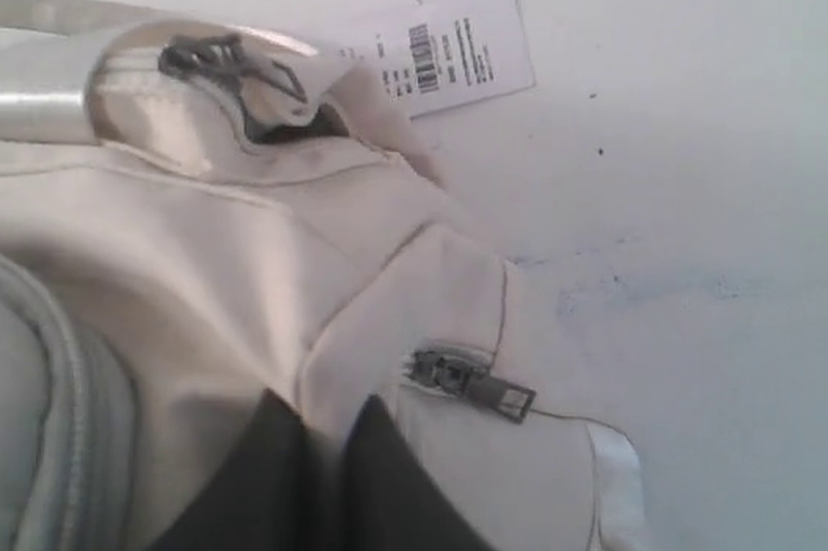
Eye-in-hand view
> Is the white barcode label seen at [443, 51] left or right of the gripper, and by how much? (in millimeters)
Right by 53 mm
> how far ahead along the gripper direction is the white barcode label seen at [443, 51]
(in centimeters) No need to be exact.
Approximately 23 cm
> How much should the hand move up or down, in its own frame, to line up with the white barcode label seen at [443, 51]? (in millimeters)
Up by 36 mm
